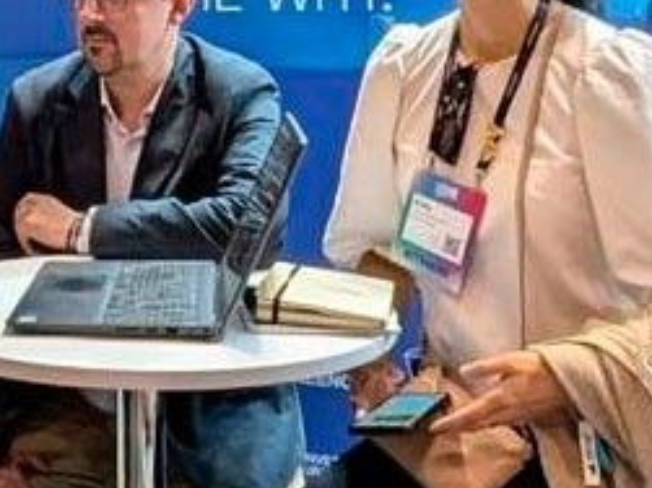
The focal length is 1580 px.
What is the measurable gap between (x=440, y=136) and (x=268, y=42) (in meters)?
0.88

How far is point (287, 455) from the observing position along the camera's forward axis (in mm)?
2312

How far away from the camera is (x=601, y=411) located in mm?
1741

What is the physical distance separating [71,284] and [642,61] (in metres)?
0.70

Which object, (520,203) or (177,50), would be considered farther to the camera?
(177,50)

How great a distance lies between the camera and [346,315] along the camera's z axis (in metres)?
1.77

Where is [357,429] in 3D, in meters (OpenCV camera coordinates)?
(0.03, 0.20, 1.72)

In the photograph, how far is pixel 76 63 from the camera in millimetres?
2378

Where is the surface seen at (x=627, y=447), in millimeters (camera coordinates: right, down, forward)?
(318, 219, 1765)

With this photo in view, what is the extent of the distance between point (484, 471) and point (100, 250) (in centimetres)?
65

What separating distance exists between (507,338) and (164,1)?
0.75m

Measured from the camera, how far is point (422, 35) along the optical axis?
2.07m

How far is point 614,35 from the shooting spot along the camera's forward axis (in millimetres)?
1868

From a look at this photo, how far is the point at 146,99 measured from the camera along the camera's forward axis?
91.9 inches

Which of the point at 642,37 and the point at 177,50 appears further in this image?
the point at 177,50

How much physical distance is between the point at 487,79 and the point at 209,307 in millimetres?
444

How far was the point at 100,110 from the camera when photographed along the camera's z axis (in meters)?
2.33

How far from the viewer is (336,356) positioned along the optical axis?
1643 mm

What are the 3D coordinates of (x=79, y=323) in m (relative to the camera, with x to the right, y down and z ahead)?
(-0.26, 0.09, 1.68)

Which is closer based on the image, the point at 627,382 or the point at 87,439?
the point at 627,382

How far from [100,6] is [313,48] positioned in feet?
1.93
